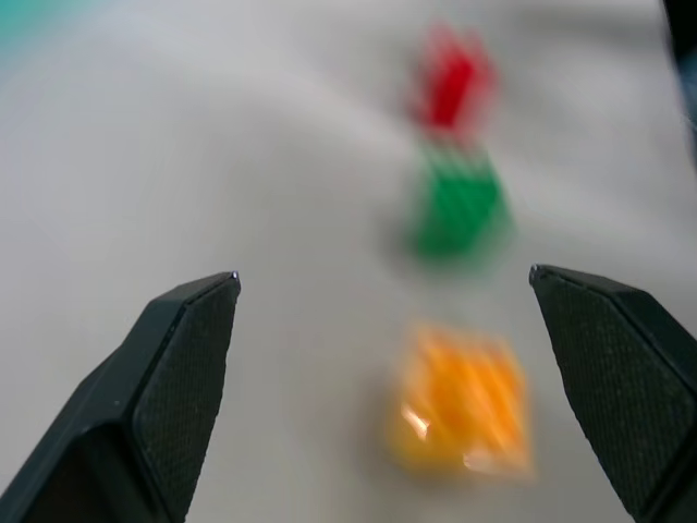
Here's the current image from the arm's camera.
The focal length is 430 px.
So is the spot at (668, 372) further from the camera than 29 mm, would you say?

yes

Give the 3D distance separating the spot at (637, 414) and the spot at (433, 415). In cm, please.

7.0 cm

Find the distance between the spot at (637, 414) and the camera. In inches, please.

2.6 in

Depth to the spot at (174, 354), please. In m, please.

0.066 m

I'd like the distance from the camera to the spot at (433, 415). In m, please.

0.129 m

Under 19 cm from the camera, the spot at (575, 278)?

yes

